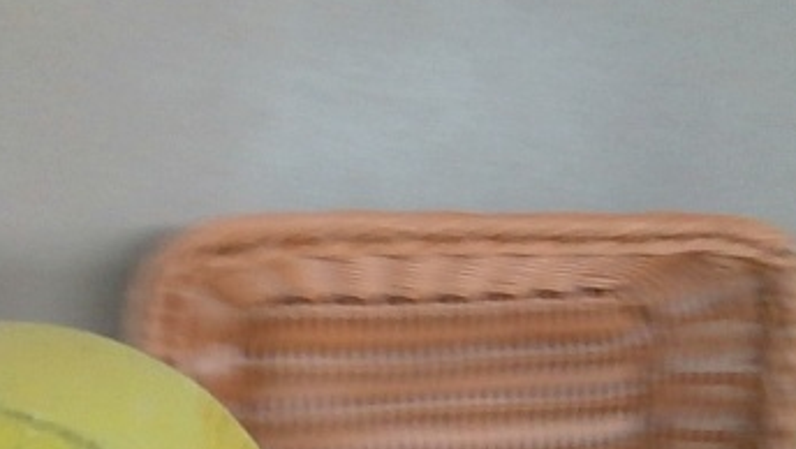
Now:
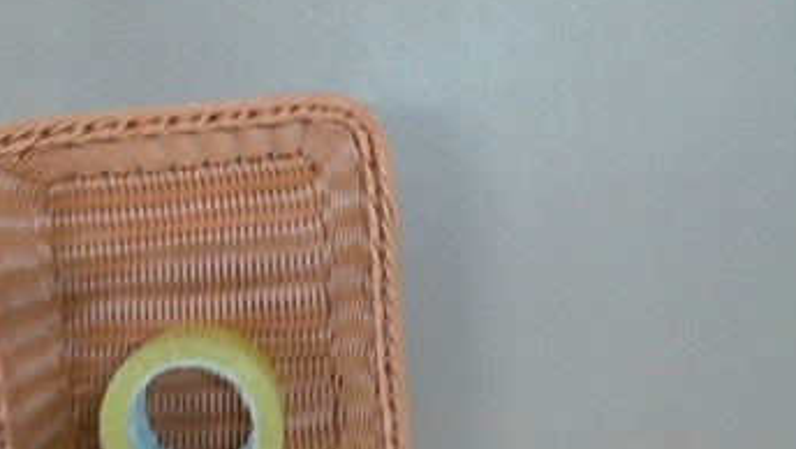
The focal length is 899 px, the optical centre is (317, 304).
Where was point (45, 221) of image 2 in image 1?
[240, 359]
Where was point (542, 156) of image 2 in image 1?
out of view
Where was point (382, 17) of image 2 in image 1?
[739, 106]
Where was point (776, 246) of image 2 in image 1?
out of view
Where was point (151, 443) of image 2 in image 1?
out of view
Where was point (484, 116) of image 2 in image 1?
out of view
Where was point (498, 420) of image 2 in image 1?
out of view
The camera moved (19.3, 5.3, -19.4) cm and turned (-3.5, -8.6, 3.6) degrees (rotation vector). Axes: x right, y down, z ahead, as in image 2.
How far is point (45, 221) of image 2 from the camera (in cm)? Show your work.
In image 1: (240, 359)
Lens distortion: small
With the camera's turn undone = (240, 359) rotated by (3.5, 8.6, -3.6) degrees = (377, 304)
Shift in x = 377 - 45 = 332 px
Pixels from centre = 377 - 317 = 60 px
Depth = (focal length * move right - pixels from centre * move ahead) / shift = (899 * 19.3 - 60 * (-19.4)) / 332 = (17350.7 - (-1164)) / 332 = 18514.7 / 332 = 55.8 cm
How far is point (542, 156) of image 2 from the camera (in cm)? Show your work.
In image 1: out of view, so can't triangulate
Depth by eye: about 56.0 cm
